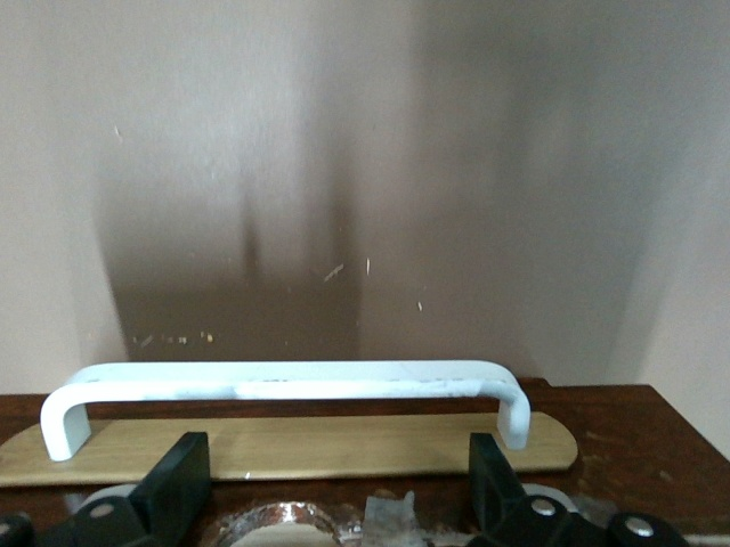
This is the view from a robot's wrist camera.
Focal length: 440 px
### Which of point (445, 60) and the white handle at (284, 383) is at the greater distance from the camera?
point (445, 60)

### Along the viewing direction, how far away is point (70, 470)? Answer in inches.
6.5 in from the camera.

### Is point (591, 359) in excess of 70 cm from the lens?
No

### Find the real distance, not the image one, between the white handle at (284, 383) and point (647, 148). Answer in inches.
Around 10.3 in, point to point.

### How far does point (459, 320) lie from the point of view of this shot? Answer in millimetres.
315 mm, roughly.

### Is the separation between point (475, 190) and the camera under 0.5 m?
Yes

